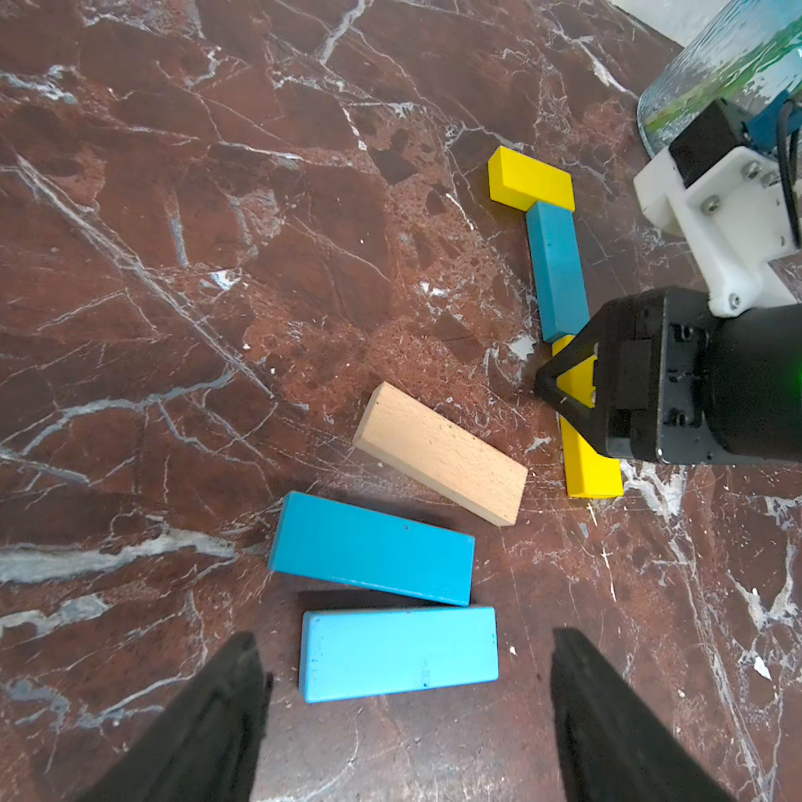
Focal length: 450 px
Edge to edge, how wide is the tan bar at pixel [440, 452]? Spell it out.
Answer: thirty-two millimetres
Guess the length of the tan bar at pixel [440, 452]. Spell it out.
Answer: ninety-one millimetres
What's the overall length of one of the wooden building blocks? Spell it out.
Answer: ninety millimetres
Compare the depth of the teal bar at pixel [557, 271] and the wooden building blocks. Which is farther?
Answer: the teal bar
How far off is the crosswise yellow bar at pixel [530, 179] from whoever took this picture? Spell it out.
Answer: three hundred millimetres
